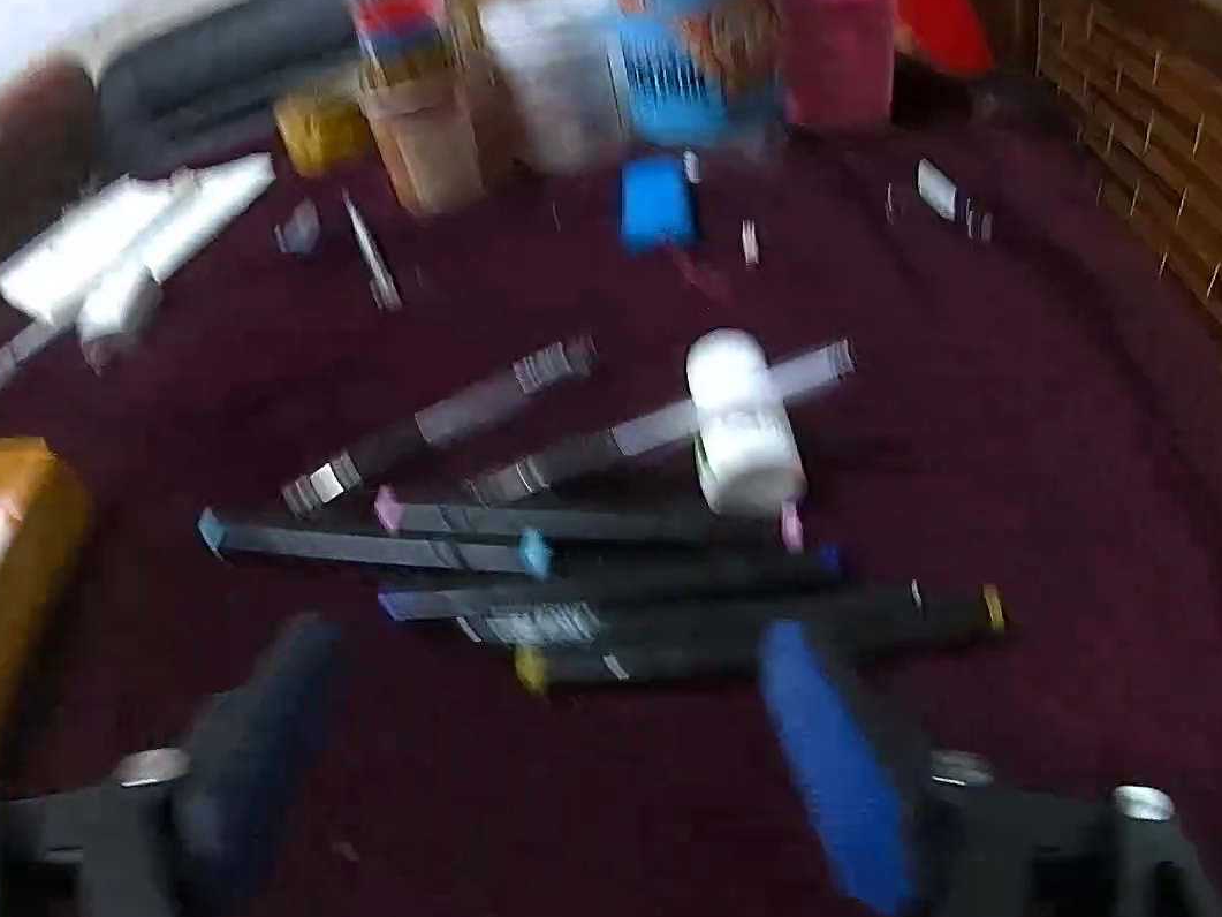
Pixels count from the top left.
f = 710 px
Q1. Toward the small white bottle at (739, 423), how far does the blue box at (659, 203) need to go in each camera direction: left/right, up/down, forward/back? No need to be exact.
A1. Right by 4 millimetres, then down by 115 millimetres, then back by 126 millimetres.

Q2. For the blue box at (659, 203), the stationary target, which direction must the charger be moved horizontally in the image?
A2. Right.

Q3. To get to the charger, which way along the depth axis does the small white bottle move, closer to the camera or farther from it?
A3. Farther.

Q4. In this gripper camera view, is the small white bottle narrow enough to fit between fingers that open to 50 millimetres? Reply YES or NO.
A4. YES.

